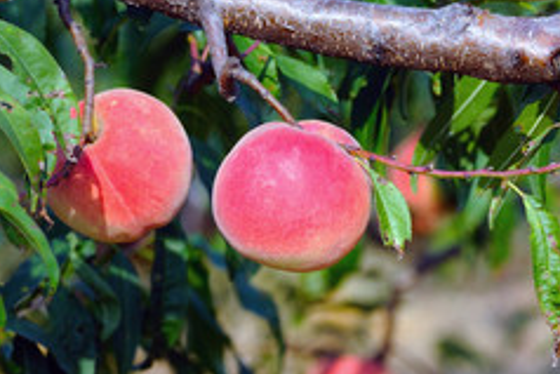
Is the peach seen at (292, 196) more than 4.9 inches in width? No
